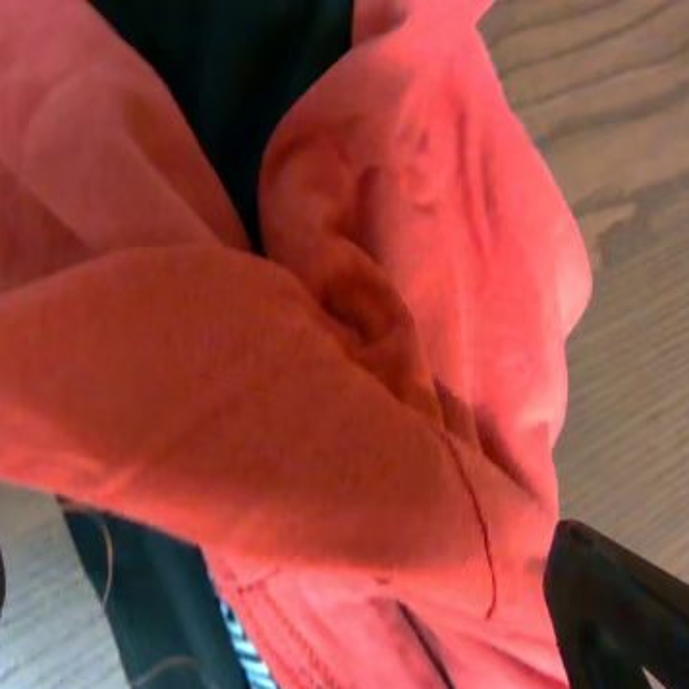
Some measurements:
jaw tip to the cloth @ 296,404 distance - 3.5cm
